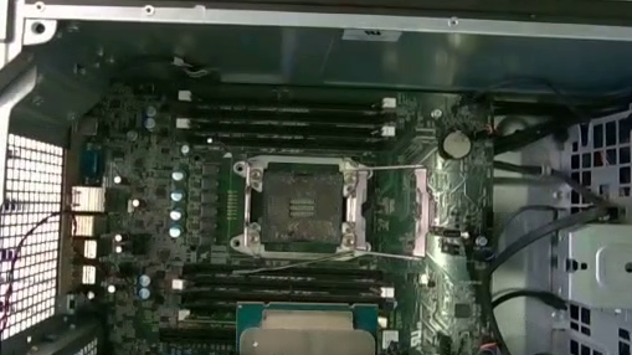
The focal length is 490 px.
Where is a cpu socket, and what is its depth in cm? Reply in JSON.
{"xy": [302, 202], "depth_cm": 36.4}
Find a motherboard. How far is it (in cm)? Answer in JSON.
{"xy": [245, 194], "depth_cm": 36.3}
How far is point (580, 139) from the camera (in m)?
0.366
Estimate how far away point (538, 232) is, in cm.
30.6
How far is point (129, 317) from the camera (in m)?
0.362
